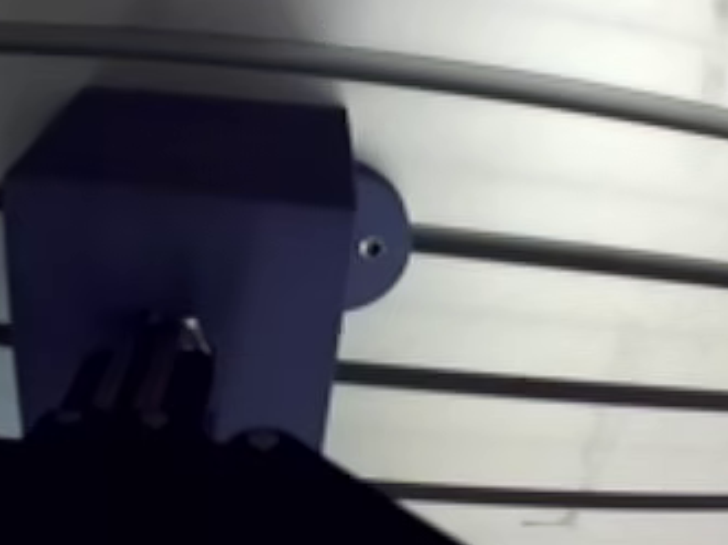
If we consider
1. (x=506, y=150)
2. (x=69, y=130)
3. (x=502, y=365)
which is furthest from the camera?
(x=502, y=365)

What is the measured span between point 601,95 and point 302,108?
87mm

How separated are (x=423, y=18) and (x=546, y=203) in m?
0.067

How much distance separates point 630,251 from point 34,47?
0.192 m

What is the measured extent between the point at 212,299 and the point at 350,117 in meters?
0.078

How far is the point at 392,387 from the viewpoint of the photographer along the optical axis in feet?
0.908

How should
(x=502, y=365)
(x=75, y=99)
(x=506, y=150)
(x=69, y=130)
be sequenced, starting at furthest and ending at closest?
(x=502, y=365)
(x=506, y=150)
(x=75, y=99)
(x=69, y=130)

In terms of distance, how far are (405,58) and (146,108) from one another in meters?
0.072

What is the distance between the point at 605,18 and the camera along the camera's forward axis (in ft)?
0.721

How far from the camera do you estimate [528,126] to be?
23.5 cm

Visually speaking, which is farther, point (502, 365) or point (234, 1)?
point (502, 365)

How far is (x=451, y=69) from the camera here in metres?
0.232

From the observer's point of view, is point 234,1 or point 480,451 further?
point 480,451

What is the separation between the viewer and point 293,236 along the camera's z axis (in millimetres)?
171

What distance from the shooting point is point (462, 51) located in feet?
0.732

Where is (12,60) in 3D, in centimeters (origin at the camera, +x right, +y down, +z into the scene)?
(-9.8, -6.0, 21.8)

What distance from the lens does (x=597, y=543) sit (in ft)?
1.042

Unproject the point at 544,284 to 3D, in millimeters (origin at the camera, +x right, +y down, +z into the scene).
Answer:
(56, 4, 260)

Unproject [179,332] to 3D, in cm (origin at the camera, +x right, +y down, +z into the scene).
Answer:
(-3.8, 1.3, 17.3)

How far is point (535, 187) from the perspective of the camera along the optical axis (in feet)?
0.800

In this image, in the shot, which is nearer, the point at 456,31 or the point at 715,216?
the point at 456,31

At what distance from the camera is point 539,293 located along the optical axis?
261 millimetres
